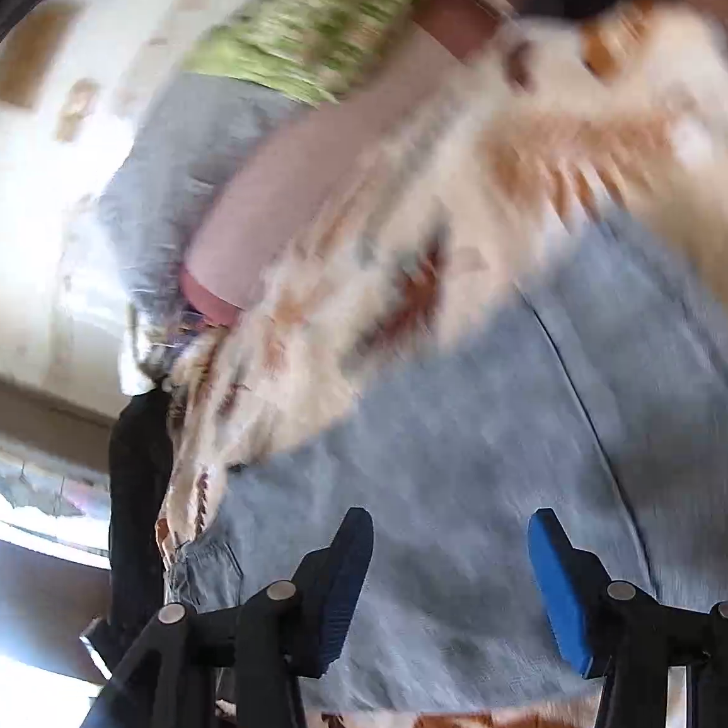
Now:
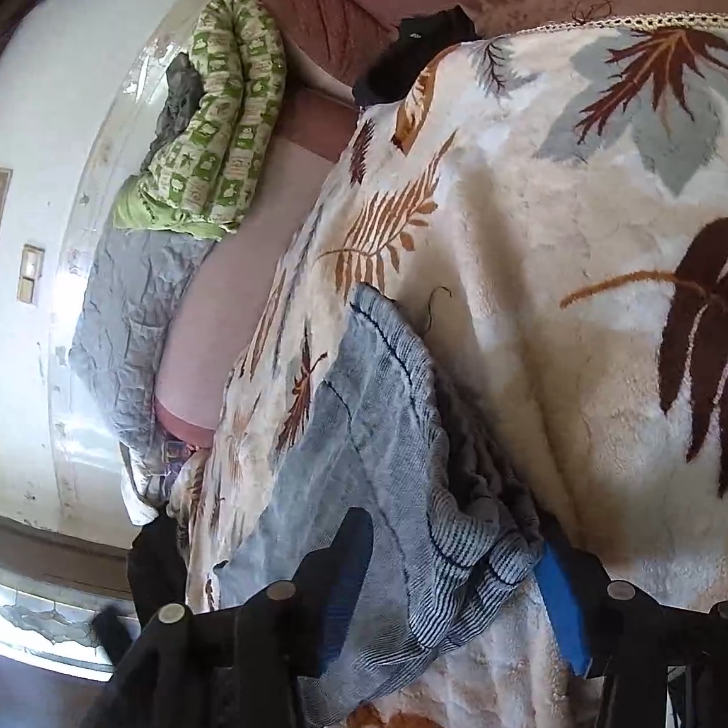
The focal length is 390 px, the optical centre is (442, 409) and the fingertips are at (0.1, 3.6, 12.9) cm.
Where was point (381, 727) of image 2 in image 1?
[486, 724]
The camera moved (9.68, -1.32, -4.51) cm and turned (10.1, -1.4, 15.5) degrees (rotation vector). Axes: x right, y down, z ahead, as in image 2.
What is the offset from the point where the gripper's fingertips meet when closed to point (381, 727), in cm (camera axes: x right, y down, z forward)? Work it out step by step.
In image 1: (486, 724)
Lens distortion: too large to triangulate
Estimated depth: about 14.8 cm
Right of the camera: about -3.2 cm
Down from the camera: about 16.3 cm
From the fingertips = (right, down, depth) - fingertips = (-3.2, 16.3, 14.8) - (0.1, 3.6, 12.9) = (-3.3, 12.7, 1.9) cm
Is that point where the fingertips would close? no
